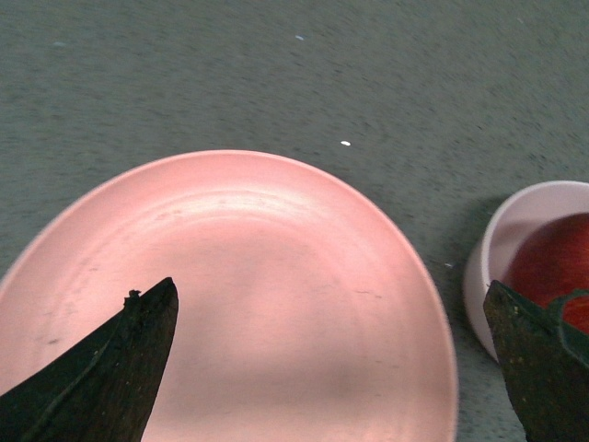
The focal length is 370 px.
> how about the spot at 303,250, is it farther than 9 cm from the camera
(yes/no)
Yes
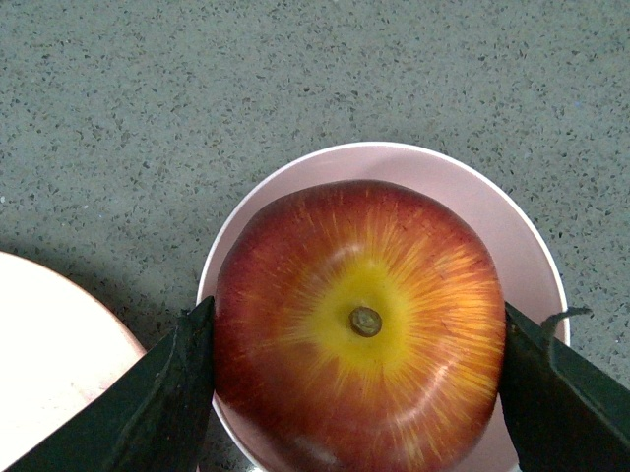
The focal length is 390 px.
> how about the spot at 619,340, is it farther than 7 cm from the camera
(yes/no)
Yes
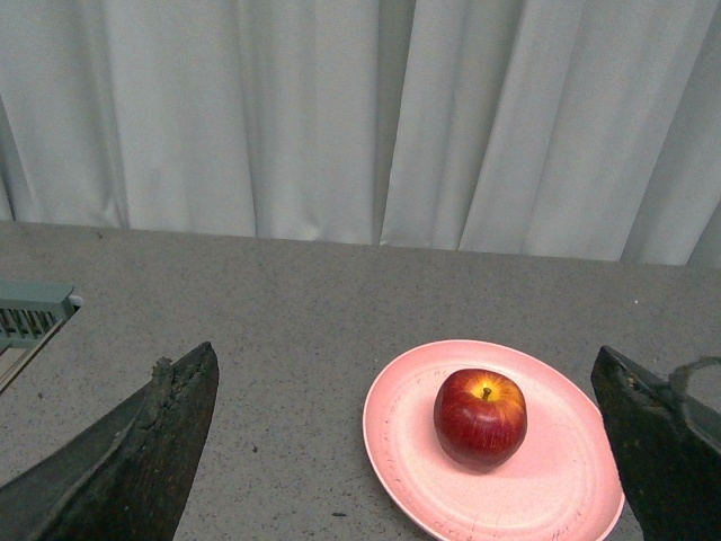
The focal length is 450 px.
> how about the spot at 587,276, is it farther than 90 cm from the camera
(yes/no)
No
